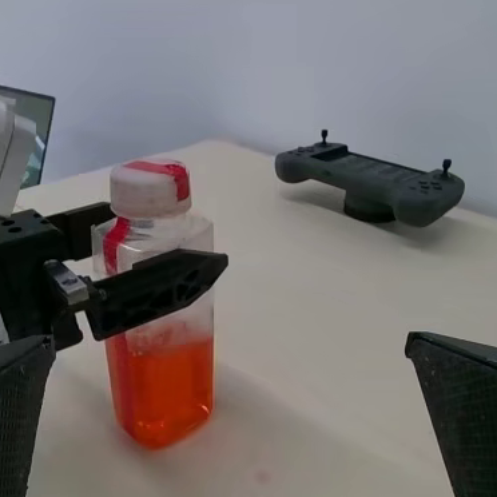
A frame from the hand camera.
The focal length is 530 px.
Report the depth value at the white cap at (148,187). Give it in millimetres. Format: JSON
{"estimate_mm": 230}
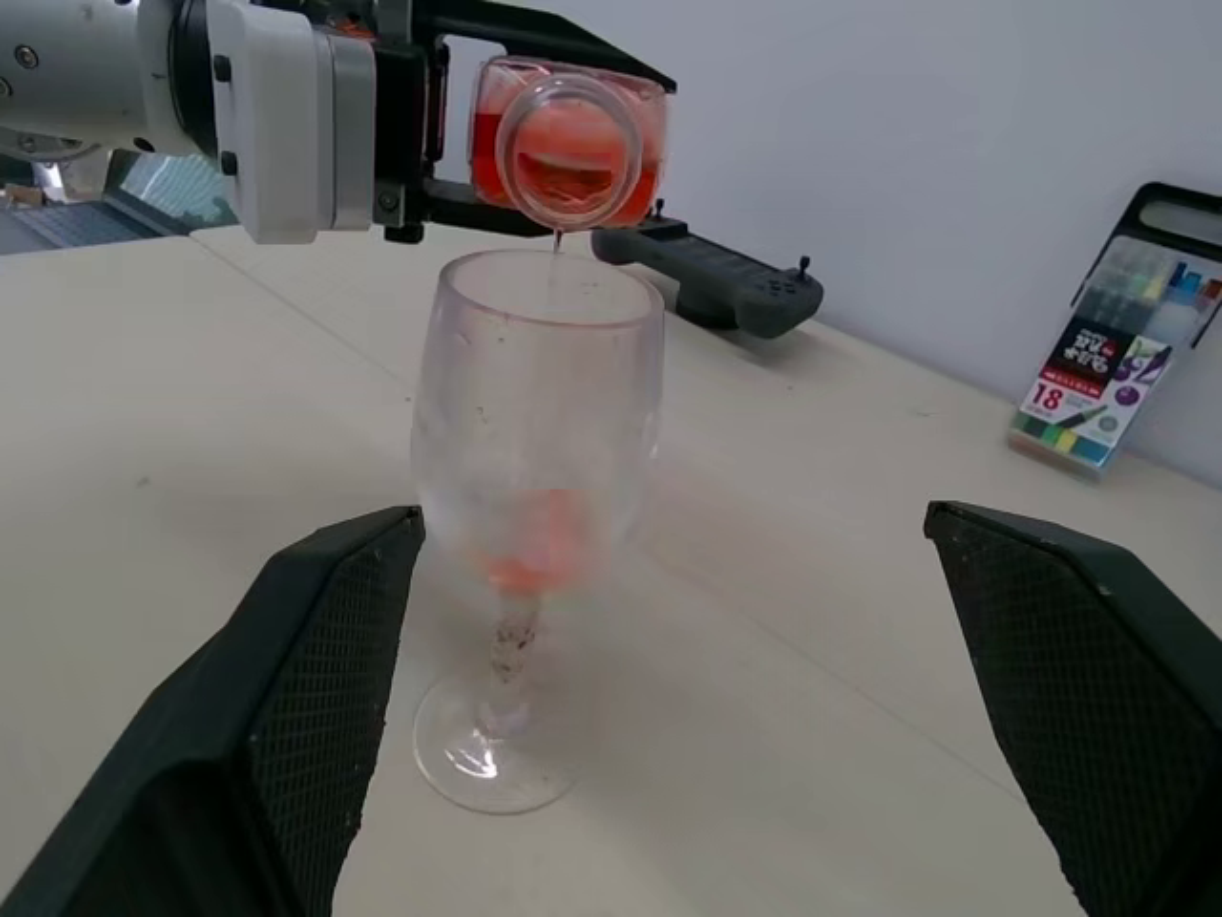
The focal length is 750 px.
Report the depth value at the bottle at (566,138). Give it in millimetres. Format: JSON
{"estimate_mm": 195}
